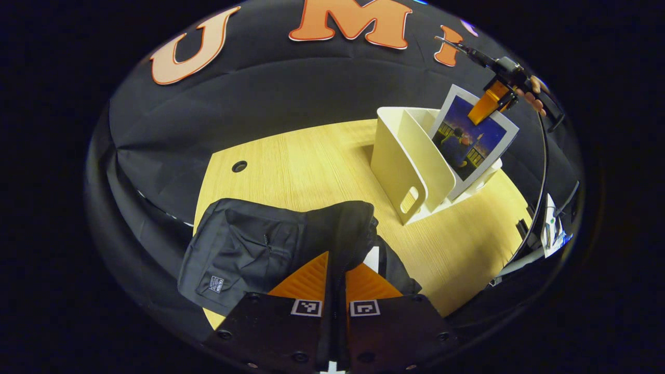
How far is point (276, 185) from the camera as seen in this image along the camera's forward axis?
0.444 meters

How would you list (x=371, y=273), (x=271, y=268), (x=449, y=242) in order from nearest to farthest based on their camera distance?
1. (x=371, y=273)
2. (x=271, y=268)
3. (x=449, y=242)

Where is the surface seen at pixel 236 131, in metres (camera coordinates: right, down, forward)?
(-0.335, -0.239, 0.483)

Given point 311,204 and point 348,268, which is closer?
point 348,268

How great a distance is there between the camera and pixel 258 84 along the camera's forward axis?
13.97 inches

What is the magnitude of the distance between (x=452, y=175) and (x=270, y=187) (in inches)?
17.66

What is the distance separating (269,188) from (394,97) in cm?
60.0

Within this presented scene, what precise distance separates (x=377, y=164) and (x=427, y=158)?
13.7cm

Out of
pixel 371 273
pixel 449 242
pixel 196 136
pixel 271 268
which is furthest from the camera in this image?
pixel 196 136

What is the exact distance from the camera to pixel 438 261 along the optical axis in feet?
0.979

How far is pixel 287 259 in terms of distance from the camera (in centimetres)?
27.2

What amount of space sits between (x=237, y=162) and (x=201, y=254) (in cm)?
38.0

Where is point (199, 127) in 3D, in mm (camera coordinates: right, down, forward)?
(-458, -250, 397)

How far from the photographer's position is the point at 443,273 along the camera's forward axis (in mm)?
278

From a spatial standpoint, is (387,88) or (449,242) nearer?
(449,242)

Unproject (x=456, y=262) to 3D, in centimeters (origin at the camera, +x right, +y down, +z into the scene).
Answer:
(31.3, 20.2, 28.9)

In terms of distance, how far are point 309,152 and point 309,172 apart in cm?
9.3

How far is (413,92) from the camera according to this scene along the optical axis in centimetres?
51.1

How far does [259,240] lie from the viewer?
0.932 feet

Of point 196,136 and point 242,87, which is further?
point 196,136

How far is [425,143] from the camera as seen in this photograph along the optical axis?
32.1cm

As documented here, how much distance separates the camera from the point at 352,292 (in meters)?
0.081

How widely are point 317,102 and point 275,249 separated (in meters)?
0.508
